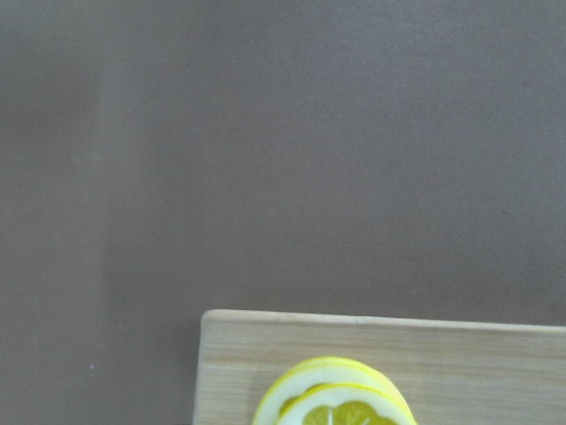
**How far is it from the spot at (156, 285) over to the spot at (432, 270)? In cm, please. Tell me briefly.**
Just about 12.8 centimeters.

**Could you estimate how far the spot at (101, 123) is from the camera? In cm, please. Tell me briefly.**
Roughly 21.5 centimeters from the viewpoint.

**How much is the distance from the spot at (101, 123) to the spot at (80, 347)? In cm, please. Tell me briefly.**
I'd say 11.3 centimeters.

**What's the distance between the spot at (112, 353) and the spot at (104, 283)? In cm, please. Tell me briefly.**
About 3.3 centimeters apart.

